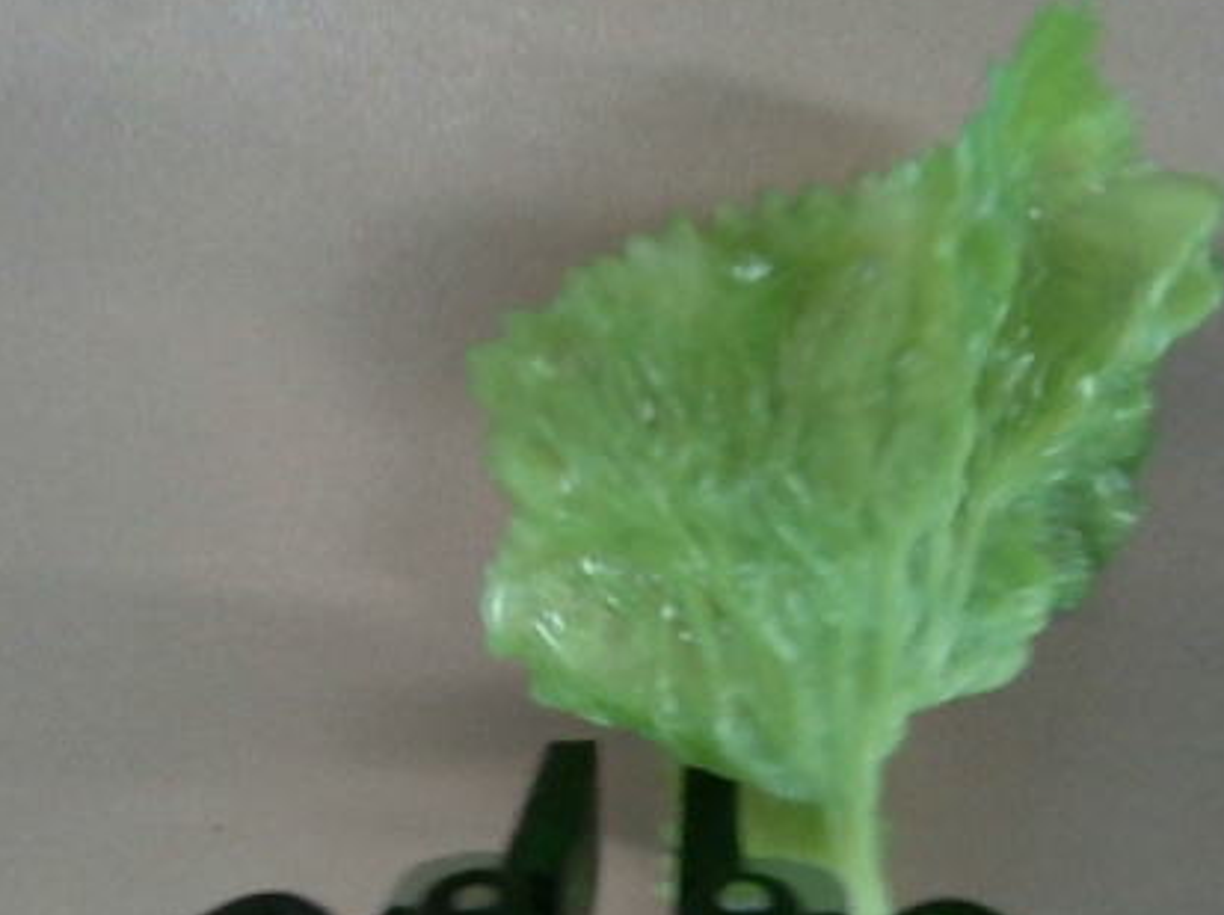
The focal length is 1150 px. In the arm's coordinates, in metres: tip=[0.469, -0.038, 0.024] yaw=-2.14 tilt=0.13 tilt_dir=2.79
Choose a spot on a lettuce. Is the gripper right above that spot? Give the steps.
Lettuce: at (852, 498)
Spot straight below the gripper: (645, 752)
Offset right in the picture ≈ 0.027 m
Offset up in the picture ≈ 0.058 m
Picture right, in the arm's axes = (cos(yaw), sin(yaw)) = (cos(-2.14), sin(-2.14)) = (-0.539, -0.842)
Picture up, in the arm's axes = (-sin(yaw), cos(yaw)) = (0.842, -0.539)
Move = offset right * picture right + offset up * picture up = 0.027 * (-0.539, -0.842) + 0.058 * (0.842, -0.539) = (0.034, -0.054) m
New position = tip + move = (0.469, -0.038) + (0.034, -0.054) = (0.503, -0.092) m
Length of the move = sqrt(0.034^2 + (-0.054)^2) = 0.064 m
Lined up (within 0.02 m)? 0.064 >= 0.02, so no
